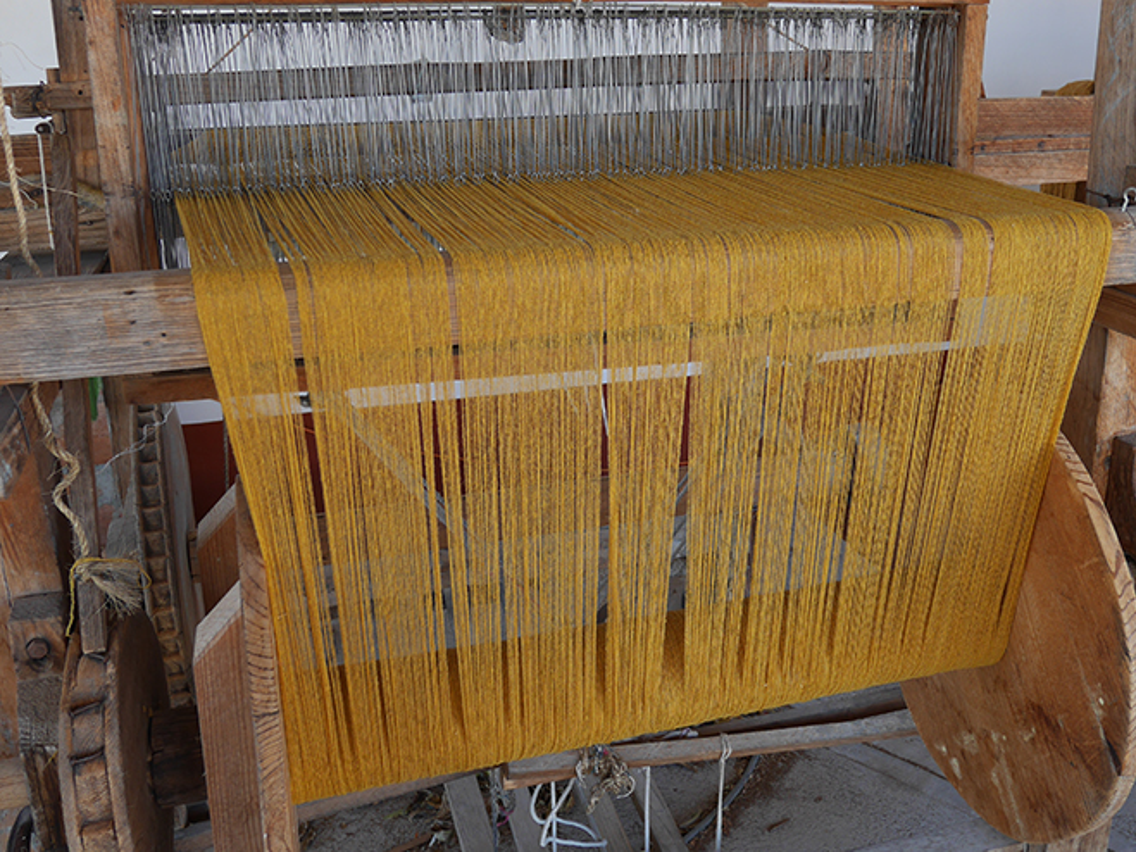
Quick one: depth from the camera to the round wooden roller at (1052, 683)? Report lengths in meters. 1.77 m
